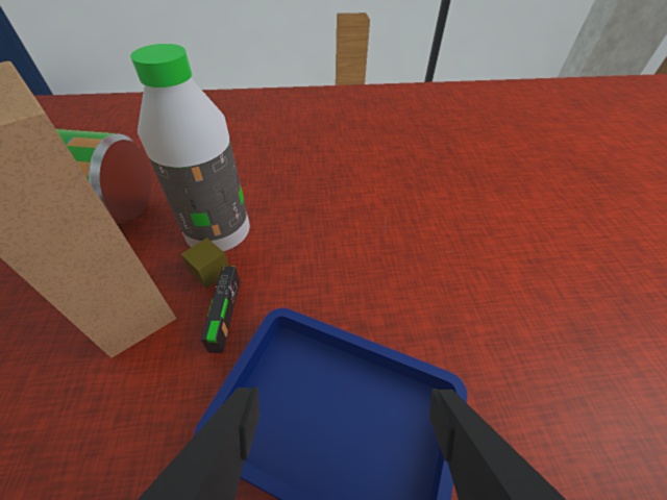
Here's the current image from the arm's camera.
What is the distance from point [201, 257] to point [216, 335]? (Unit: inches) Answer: 2.6 inches
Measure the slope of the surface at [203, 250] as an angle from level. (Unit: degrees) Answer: 0 degrees
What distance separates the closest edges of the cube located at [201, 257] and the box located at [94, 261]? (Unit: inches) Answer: 1.0 inches
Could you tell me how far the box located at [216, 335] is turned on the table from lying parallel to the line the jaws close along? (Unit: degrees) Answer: 89 degrees
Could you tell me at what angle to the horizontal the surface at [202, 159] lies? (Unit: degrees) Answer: 89 degrees
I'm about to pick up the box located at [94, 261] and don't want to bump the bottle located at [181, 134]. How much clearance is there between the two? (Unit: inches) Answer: 1.5 inches
